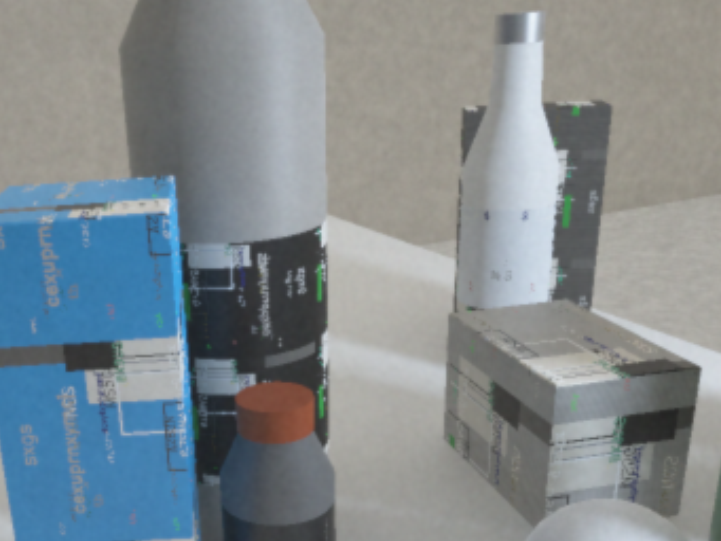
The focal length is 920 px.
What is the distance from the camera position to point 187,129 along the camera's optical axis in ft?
1.23

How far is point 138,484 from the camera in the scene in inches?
12.40

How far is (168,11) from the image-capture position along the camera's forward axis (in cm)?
37.2

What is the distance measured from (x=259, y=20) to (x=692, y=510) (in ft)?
1.04

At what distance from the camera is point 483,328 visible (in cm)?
51.2

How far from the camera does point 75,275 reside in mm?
292

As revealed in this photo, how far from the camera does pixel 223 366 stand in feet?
1.31

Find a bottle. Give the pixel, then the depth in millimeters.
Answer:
(280,527), 340 millimeters

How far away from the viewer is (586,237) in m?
0.71

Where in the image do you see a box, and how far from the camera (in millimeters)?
(96, 425), 307 millimeters

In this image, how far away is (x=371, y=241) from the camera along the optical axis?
1040 millimetres

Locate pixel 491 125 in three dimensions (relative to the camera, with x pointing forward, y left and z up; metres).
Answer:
(0.627, -0.079, 0.089)

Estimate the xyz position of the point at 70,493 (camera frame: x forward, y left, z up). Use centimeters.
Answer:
(31.2, 10.3, -7.9)
